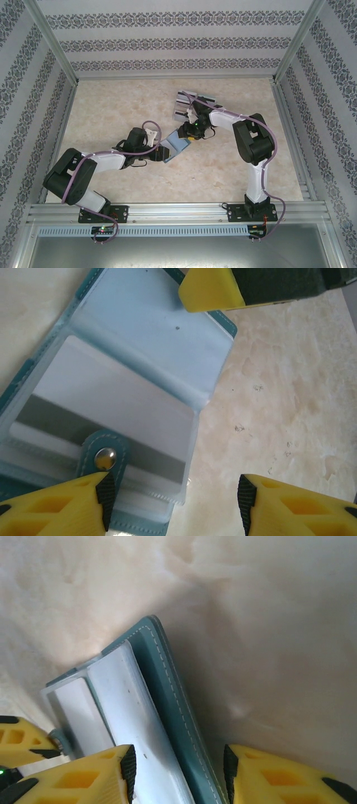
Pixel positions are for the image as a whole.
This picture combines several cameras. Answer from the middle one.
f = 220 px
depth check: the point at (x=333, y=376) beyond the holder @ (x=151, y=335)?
yes
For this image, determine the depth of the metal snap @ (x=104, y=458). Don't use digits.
ninety-five millimetres
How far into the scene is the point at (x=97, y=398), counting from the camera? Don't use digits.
one hundred four millimetres
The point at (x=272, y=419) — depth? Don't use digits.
two hundred eighteen millimetres
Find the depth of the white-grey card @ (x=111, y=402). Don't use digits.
one hundred seven millimetres
